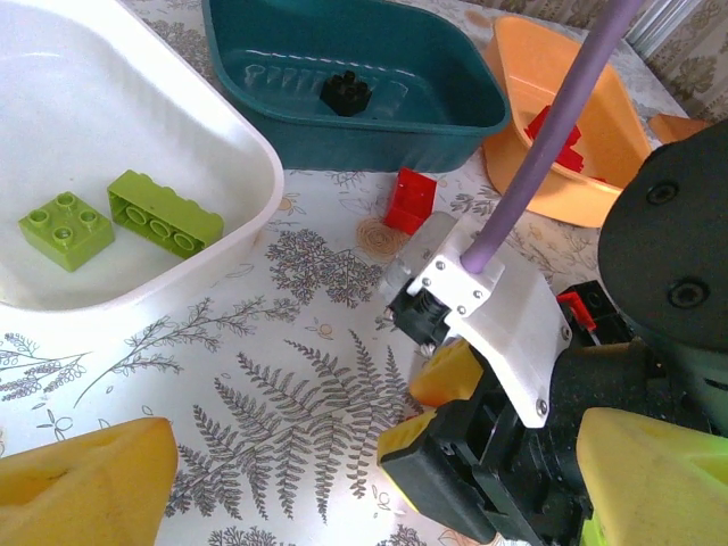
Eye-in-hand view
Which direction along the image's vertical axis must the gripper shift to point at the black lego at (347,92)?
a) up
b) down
a) up
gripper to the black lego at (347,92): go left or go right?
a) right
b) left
b) left
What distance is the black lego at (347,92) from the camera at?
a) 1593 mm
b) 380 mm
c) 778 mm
b) 380 mm
